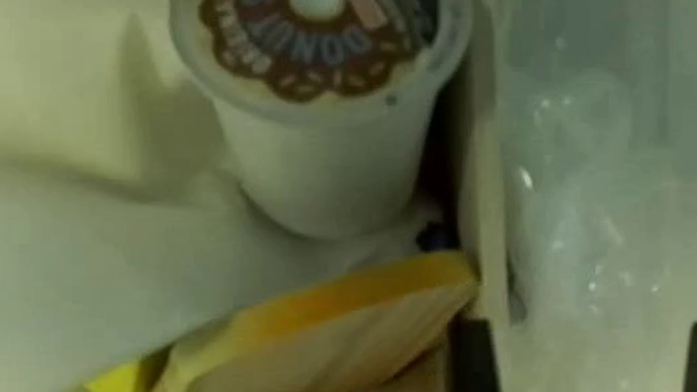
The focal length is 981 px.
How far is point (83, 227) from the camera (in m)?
0.159
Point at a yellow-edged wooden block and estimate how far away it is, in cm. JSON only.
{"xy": [298, 343], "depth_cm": 17.0}
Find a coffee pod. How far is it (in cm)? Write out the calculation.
Position in the image: (324, 60)
Opposite edges: (171, 12), (432, 110)
Apparent size = sqrt((432 - 171)^2 + (110 - 12)^2) = 279 px
Physical size ≈ 4.5 cm
Distance from the camera = focal length * physical size / apparent size = 981 * 4.5 / 279 = 15.8 cm
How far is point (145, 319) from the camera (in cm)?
15.6
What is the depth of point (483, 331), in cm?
15.9
